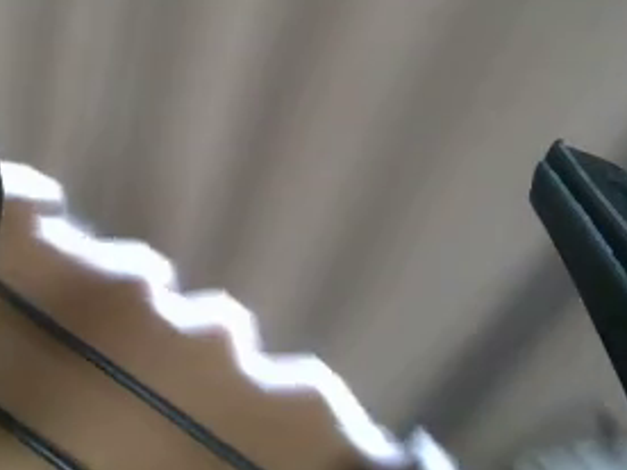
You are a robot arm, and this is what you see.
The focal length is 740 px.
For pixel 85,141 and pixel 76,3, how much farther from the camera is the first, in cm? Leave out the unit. 14.8
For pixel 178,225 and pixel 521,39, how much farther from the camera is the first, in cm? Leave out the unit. 34.1
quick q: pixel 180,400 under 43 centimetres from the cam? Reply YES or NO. NO
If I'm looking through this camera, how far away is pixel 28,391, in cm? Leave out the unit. 96.9
